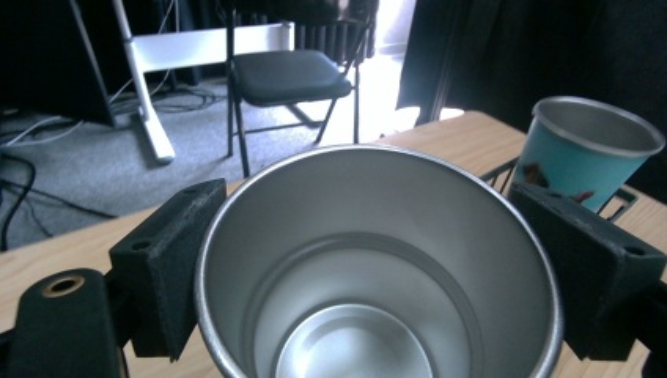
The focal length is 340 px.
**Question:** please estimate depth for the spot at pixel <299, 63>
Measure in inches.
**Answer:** Approx. 47.7 inches

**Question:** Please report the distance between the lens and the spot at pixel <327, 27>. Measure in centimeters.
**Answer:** Approx. 211.0 centimeters

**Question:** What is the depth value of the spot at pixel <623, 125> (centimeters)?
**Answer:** Approx. 26.7 centimeters

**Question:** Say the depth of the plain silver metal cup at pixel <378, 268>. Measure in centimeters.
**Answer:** Approx. 11.1 centimeters

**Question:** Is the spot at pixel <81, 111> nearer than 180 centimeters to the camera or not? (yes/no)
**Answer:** Yes

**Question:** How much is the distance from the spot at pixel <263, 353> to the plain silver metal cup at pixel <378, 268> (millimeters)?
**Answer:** Approx. 43 millimeters

